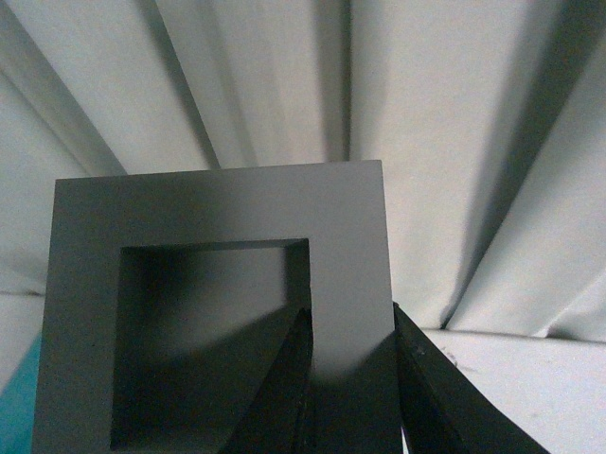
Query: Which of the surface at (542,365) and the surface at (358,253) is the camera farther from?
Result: the surface at (542,365)
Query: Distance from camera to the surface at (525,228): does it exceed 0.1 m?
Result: yes
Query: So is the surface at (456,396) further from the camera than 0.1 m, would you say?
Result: no
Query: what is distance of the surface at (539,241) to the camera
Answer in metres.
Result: 0.265 m
